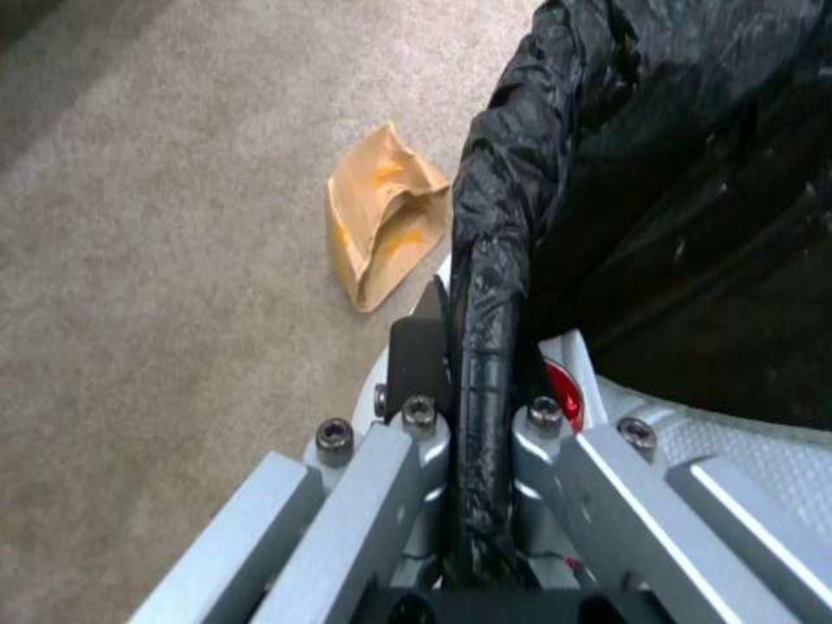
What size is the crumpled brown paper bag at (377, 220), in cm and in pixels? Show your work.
Actual span ≈ 13.9 cm
Edges: (331, 175), (420, 262)
Span in the image = sqrt((420 - 331)^2 + (262 - 175)^2) = 124 px
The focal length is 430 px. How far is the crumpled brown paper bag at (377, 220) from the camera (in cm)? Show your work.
Distance = focal length * actual span / span in the image = 430 * 13.9 / 124 = 48.2 cm
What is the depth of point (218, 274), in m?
0.49
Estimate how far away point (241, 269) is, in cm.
49.3
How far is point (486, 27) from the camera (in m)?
0.75
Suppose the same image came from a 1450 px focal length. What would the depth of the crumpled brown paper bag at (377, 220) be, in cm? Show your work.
Distance = focal length * actual span / span in the image = 1450 * 13.9 / 124 = 162.5 cm
